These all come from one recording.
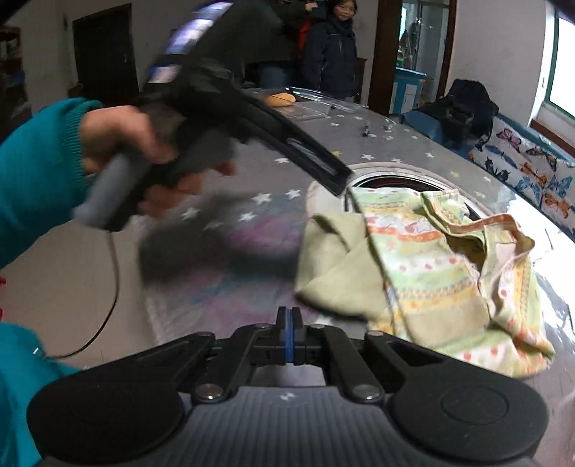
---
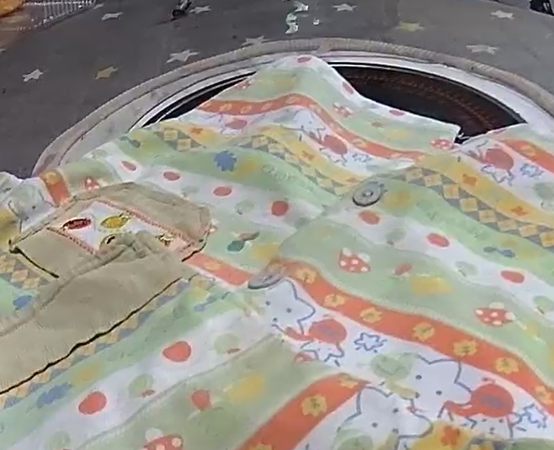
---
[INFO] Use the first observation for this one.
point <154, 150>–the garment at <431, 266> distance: 0.27 metres.
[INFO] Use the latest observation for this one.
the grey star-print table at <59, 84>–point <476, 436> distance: 0.41 metres.
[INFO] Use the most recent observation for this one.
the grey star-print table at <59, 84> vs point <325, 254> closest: Point <325, 254>.
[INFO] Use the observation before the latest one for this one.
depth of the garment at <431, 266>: 0.26 metres.
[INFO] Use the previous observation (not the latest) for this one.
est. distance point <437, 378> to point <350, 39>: 1.69 metres.
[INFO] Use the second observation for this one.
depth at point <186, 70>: 0.45 metres.
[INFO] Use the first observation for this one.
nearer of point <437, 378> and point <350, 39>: Point <437, 378>.
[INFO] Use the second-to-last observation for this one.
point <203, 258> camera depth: 0.27 metres.
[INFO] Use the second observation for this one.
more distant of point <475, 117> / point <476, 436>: Point <475, 117>.
